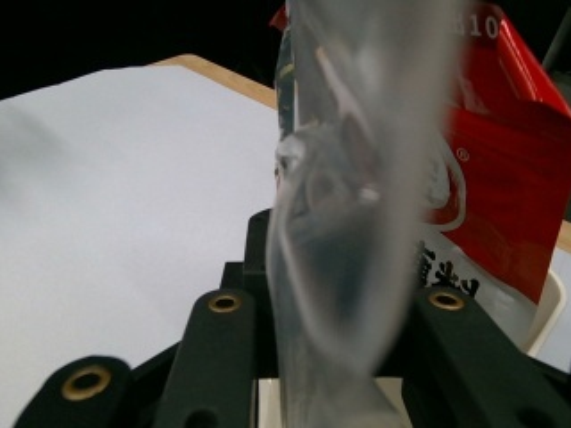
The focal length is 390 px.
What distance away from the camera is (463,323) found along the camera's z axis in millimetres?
67

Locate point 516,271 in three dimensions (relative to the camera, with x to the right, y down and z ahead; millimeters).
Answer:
(88, 22, 149)

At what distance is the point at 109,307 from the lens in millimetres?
303

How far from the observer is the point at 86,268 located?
1.089 ft

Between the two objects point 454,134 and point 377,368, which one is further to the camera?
point 454,134

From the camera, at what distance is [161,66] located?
0.660 m

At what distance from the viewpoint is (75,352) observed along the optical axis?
275 millimetres

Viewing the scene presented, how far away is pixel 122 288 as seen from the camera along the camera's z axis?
318 mm

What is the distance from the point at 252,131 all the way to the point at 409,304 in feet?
1.498

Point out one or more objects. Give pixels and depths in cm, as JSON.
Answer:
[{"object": "red packet", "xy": [507, 152], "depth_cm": 13.1}]

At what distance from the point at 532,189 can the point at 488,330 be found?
0.282 feet

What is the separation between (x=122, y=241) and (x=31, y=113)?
1.030ft

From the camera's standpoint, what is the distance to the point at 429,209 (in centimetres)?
17.7

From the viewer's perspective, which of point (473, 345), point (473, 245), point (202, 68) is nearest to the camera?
point (473, 345)

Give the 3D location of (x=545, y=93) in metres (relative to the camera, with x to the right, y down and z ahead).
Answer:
(0.075, -0.035, 0.113)

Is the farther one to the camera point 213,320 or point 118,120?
point 118,120

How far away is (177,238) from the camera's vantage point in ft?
1.189
